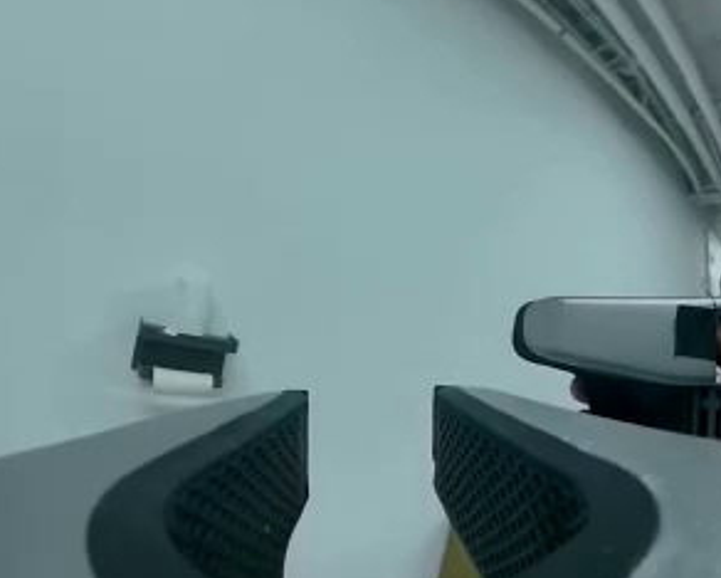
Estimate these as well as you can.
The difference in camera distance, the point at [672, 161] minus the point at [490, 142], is 1.46 metres.
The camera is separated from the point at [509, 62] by 1.29 metres.
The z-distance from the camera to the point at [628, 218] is 1.90 metres.
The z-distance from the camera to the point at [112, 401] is 0.66 metres.
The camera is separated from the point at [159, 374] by 0.61 metres.
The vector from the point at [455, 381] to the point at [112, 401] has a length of 0.88 metres.
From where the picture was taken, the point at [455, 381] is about 1.12 metres away.
